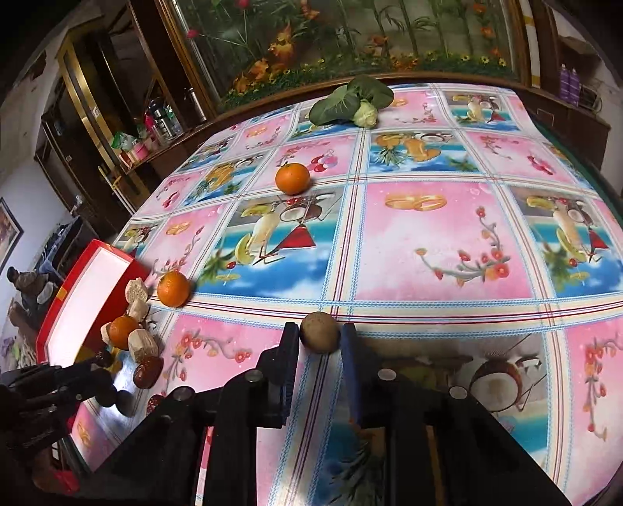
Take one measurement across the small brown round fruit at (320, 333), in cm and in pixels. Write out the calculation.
Physical size ≈ 2.3 cm
Edge pixels: (320, 311), (320, 354)
Size in the image = 354 - 311 = 43 px
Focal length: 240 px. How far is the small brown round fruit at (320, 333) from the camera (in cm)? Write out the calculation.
Depth = focal length × physical size / size in the image = 240 × 2.3 / 43 = 12.8 cm
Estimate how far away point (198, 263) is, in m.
0.22
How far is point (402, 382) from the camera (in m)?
0.07
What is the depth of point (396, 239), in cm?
16.4
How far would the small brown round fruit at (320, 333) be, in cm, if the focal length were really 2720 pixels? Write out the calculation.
Depth = focal length × physical size / size in the image = 2720 × 2.3 / 43 = 145.5 cm
